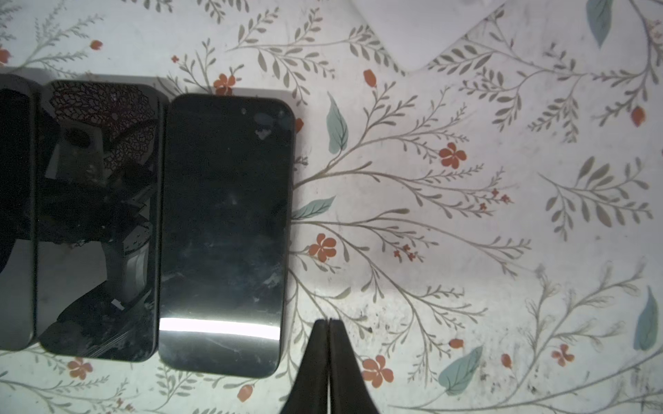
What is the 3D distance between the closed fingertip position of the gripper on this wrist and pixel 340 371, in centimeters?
2.9

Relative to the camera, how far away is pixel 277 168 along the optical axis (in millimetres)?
125

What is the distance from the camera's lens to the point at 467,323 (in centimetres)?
13.7

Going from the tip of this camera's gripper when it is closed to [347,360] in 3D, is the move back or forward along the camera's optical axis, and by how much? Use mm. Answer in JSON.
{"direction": "back", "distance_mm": 24}

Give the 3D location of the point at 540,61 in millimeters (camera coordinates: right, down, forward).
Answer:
(122, -75, 133)

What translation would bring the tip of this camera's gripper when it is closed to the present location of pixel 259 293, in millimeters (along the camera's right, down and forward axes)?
(-38, -3, 34)

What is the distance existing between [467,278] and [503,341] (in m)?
0.04

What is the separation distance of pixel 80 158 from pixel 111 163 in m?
0.02

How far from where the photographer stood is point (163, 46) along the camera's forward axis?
0.447 ft

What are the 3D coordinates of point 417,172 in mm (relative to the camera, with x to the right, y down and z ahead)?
(52, -16, 135)

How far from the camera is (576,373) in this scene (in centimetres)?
13.6

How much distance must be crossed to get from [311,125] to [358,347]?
4.97 inches

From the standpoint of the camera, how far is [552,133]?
0.13 meters

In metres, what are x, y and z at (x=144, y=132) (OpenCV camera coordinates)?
(-0.102, -0.035, 0.127)

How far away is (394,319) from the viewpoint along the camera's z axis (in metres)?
0.14

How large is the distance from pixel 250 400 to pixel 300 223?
0.345ft

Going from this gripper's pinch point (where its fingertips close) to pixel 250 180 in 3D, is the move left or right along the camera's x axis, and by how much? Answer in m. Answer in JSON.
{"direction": "left", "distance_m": 0.042}

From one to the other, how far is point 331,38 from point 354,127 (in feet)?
0.17

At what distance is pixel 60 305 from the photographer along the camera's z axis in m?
0.13

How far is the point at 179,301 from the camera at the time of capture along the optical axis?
130 millimetres

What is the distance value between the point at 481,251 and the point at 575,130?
0.09 meters

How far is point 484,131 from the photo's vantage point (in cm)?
13.4
